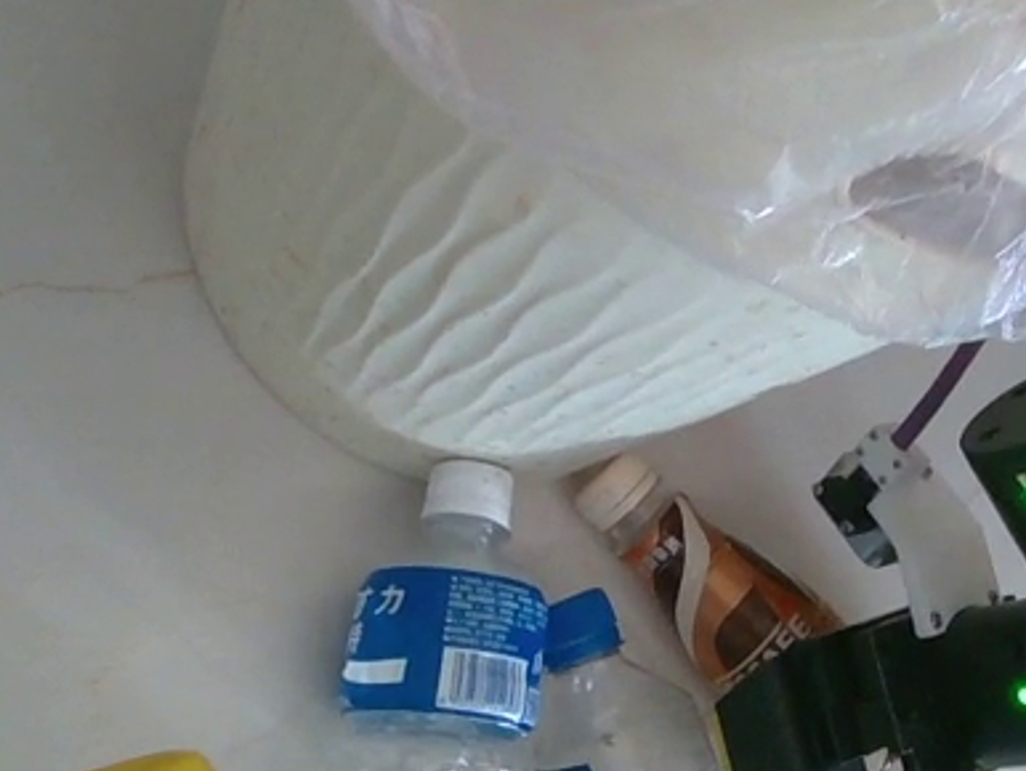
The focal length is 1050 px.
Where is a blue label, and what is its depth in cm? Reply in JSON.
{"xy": [445, 642], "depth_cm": 32.1}
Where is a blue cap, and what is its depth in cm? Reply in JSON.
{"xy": [580, 623], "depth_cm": 37.7}
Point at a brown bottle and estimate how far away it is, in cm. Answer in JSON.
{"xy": [734, 610], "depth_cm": 40.3}
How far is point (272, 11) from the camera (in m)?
0.27
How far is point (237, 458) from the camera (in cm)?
36.2
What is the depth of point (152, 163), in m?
0.38
